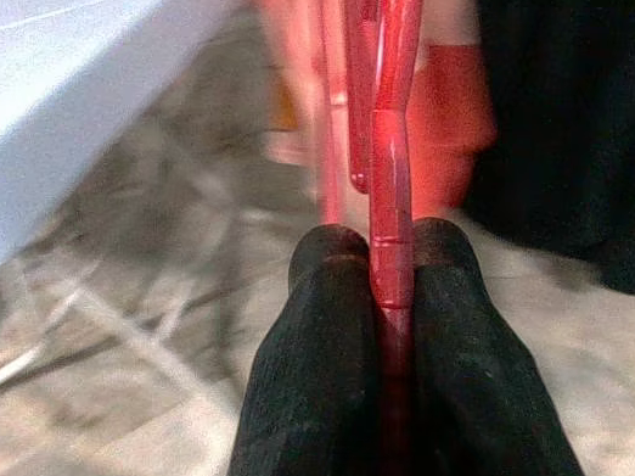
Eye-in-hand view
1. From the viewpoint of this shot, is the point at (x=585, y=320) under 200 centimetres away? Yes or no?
yes
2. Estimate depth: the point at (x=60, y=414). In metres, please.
0.899
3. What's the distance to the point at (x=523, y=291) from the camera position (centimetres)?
93.1
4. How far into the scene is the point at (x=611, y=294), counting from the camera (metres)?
0.914
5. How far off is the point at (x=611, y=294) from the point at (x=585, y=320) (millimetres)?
88
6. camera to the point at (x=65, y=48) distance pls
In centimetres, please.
24.1
